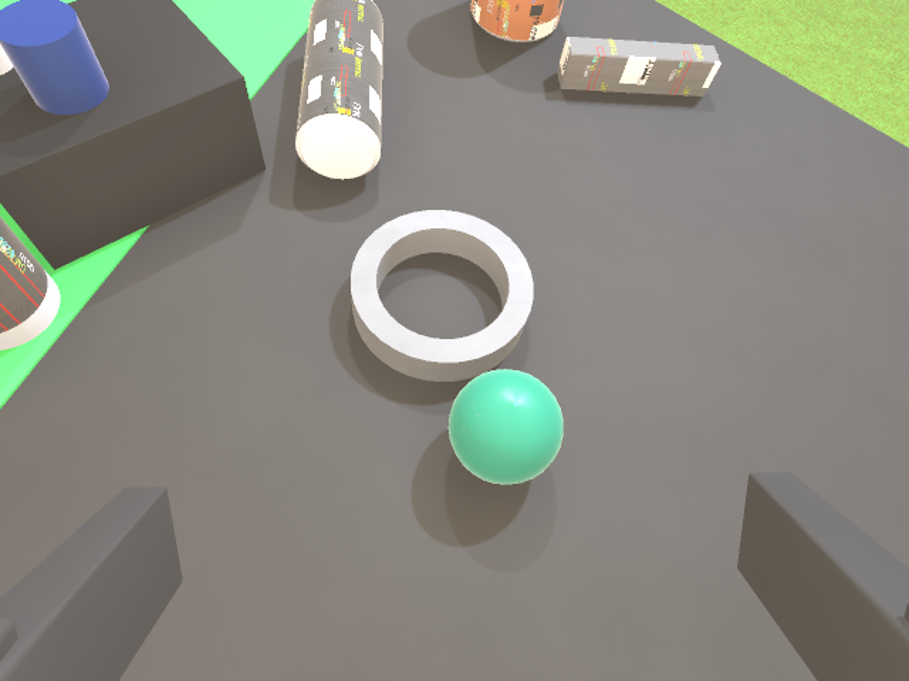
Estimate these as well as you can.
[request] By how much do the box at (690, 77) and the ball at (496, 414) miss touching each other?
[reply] 26.8 cm.
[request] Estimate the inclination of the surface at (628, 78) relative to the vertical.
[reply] 0°.
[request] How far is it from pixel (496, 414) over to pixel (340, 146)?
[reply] 20.5 cm.
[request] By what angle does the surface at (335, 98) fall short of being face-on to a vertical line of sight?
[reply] 1°.
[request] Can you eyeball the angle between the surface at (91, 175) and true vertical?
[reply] 0°.
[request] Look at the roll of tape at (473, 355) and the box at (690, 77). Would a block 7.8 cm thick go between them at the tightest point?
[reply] Yes.
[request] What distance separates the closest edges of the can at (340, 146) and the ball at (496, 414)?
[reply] 16.7 cm.
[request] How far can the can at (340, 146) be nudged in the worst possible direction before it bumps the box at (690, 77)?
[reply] 13.7 cm.
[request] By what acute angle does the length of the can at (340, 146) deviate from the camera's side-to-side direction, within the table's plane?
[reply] 87°.
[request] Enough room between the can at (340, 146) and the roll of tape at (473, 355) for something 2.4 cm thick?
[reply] Yes.
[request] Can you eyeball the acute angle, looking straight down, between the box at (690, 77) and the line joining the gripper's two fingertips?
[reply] 2°.
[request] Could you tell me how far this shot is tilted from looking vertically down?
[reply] 29°.
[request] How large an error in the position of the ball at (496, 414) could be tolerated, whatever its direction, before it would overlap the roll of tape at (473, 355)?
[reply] 1.3 cm.
